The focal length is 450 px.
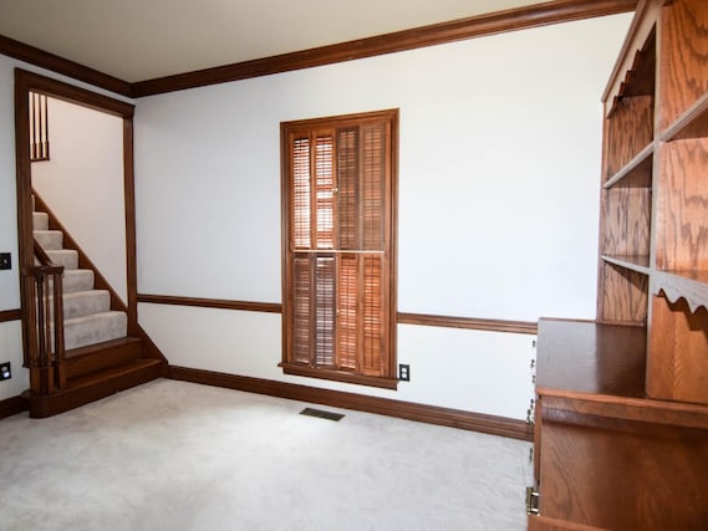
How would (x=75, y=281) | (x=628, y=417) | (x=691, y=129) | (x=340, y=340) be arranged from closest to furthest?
(x=691, y=129) < (x=628, y=417) < (x=340, y=340) < (x=75, y=281)

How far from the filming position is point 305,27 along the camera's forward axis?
9.49ft

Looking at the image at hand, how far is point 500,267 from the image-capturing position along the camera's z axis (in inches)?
111

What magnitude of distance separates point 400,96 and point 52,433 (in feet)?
10.4

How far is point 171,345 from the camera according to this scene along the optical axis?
4.03 metres

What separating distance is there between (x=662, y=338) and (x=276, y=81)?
3.08m

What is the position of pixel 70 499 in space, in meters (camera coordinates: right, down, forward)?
(-1.38, 1.13, 2.15)

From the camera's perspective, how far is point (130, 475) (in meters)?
2.37

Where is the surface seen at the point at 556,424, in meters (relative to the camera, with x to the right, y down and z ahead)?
(0.61, 0.48, 1.35)

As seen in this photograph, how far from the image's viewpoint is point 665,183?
1188 mm

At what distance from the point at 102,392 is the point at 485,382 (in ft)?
9.51

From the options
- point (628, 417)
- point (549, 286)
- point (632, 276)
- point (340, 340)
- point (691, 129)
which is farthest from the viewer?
point (340, 340)

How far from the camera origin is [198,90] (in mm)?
3734

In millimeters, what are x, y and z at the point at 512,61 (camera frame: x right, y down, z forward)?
(962, -1244, 2738)

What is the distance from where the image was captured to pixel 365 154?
10.3 ft

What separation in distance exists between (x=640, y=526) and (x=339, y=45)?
3103mm

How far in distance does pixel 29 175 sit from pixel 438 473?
3448mm

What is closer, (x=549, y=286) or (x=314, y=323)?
(x=549, y=286)

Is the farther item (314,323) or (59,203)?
(59,203)

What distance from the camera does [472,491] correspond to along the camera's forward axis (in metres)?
2.24

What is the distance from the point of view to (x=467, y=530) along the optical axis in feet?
6.41

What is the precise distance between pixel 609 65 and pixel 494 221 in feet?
3.47

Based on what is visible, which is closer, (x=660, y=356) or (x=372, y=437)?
(x=660, y=356)
